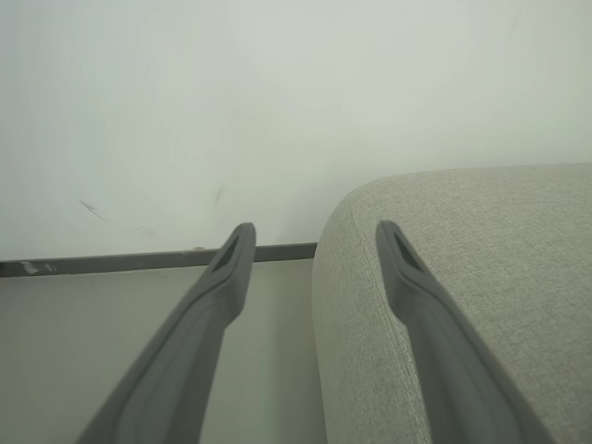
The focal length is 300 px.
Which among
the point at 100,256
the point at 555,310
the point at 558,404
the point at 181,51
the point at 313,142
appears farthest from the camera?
the point at 100,256

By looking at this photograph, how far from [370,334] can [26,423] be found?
62.8cm

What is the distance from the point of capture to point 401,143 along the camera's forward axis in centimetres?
64.5

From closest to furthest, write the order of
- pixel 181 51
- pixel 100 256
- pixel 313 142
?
1. pixel 181 51
2. pixel 313 142
3. pixel 100 256

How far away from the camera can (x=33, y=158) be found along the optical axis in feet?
2.014

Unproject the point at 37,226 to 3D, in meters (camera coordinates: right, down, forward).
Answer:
(-0.603, 0.009, 0.705)

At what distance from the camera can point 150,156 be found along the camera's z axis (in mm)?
628

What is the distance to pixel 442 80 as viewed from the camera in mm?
575

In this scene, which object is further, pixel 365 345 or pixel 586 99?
pixel 586 99

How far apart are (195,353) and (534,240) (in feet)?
0.951

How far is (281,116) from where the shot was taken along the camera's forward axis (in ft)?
1.960

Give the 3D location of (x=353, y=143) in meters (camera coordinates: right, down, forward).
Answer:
(0.118, -0.161, 0.638)

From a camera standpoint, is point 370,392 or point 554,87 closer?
point 370,392

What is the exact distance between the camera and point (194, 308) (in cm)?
7.7

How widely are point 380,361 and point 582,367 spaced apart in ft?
0.394

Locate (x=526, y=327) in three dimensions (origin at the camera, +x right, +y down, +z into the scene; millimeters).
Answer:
(152, 69, 192)

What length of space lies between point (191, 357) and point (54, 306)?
84.0 centimetres

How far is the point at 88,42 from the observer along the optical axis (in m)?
0.510

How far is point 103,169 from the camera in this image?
638mm

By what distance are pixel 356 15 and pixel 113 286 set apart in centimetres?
76.5

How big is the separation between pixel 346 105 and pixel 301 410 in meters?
0.556

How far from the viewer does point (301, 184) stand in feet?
2.251

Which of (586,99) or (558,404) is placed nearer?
(558,404)
